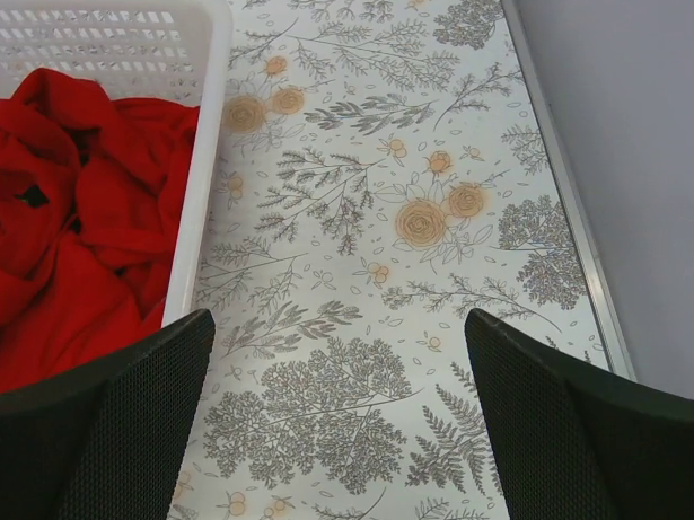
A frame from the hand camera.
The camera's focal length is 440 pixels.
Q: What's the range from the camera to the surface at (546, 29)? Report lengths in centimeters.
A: ~38.2 centimeters
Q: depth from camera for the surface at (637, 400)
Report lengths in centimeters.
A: ~7.5 centimeters
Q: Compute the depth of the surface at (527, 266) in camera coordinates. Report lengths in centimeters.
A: ~33.8 centimeters
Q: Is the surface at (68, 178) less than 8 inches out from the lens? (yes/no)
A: No
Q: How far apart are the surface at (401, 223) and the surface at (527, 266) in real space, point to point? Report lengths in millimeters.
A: ~102 millimeters
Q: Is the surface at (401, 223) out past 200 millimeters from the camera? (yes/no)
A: Yes
